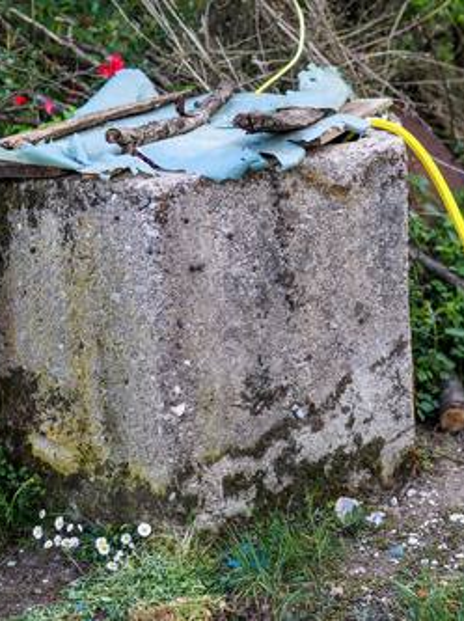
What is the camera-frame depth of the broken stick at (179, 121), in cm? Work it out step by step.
Opposite edges: (109, 143), (234, 88)
Actual span parallel to the image plane: about 38.9 cm
Apparent span = sqrt((234 - 109)^2 + (143 - 88)^2) = 137 px
Focal length: about 850 px
Distance = focal length * actual span / apparent span = 850 * 38.9 / 137 = 241.4 cm
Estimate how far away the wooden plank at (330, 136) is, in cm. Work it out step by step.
Opposite edges: (299, 145), (384, 97)
Actual span parallel to the image plane: about 30.0 cm
Apparent span = sqrt((384 - 299)^2 + (145 - 97)^2) = 98 px
Distance = focal length * actual span / apparent span = 850 * 30.0 / 98 = 260.2 cm
